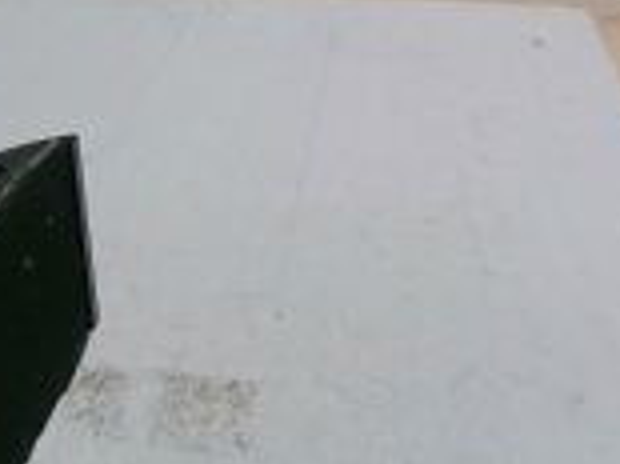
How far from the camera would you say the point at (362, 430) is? 8.0 inches.
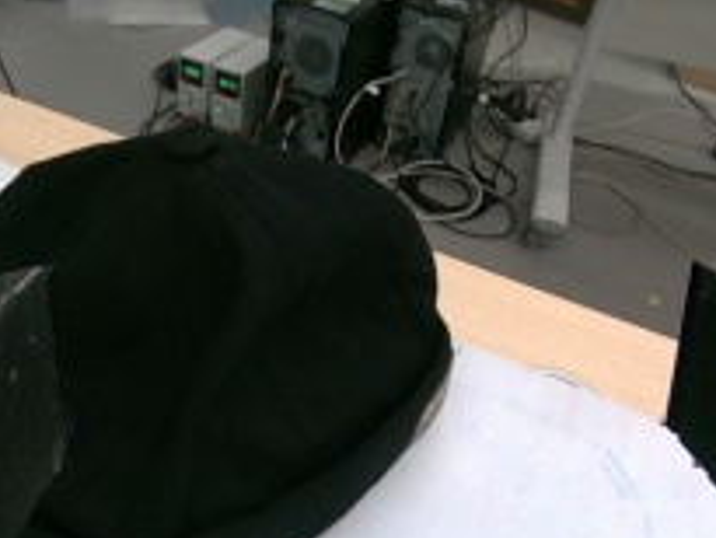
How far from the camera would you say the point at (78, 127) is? 18.1 inches.
